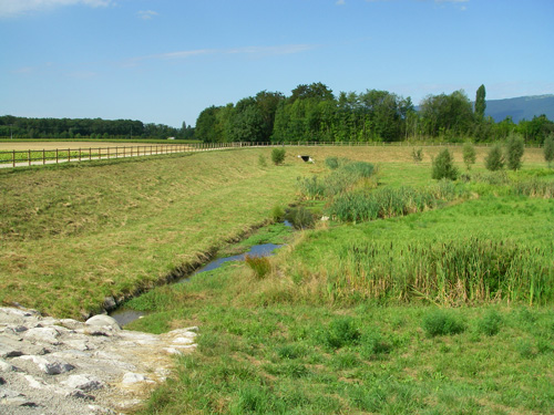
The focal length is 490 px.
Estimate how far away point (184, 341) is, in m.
8.836
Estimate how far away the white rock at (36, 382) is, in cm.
606.6
